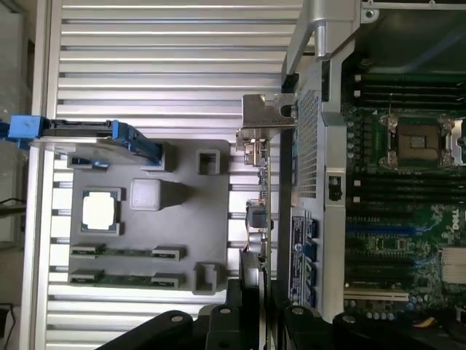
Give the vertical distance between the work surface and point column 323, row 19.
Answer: Approx. 0.165 m.
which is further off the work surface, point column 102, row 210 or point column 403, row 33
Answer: Point column 403, row 33.
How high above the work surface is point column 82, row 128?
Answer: Approx. 0.155 m.
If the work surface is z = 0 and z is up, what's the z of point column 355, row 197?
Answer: Approx. 0.021 m.
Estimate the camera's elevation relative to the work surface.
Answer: Approx. 0.392 m.
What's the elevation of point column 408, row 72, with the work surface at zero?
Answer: Approx. 0.018 m.
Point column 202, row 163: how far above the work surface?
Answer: Approx. 0.025 m.
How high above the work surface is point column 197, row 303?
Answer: Approx. 0.000 m.
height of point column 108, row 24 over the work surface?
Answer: Approx. 0.000 m.
